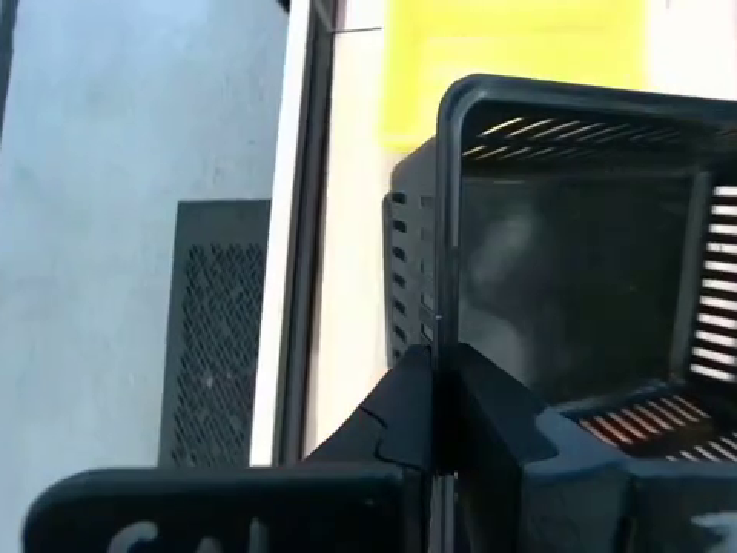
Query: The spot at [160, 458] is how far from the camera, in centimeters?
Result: That's 73.8 centimeters.
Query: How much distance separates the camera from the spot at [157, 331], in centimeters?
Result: It's about 144.1 centimeters away.
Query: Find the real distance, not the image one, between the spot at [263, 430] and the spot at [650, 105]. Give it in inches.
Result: Approximately 14.5 inches.
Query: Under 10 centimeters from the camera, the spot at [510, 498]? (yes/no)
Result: yes
